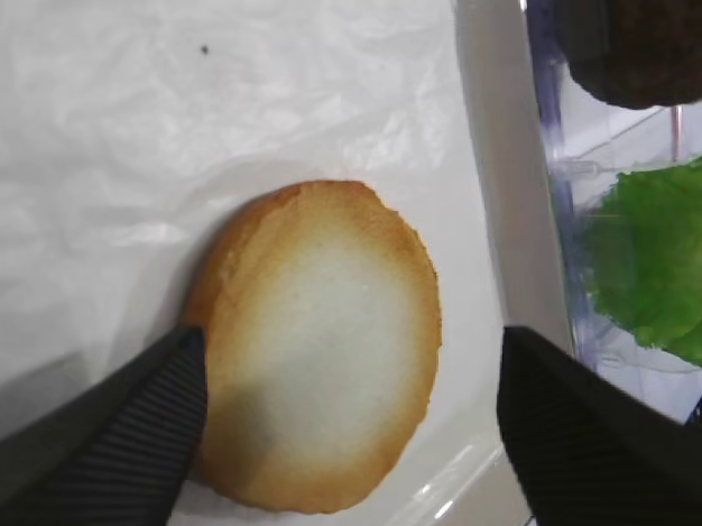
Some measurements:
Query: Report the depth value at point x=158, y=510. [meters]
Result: 0.10 meters.
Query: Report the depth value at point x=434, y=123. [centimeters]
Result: 21 centimeters.
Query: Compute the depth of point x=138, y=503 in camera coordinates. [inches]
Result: 3 inches.
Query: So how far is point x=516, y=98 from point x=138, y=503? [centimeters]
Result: 19 centimeters.
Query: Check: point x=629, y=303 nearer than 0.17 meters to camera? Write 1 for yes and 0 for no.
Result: 0
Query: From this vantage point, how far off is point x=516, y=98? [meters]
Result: 0.21 meters.
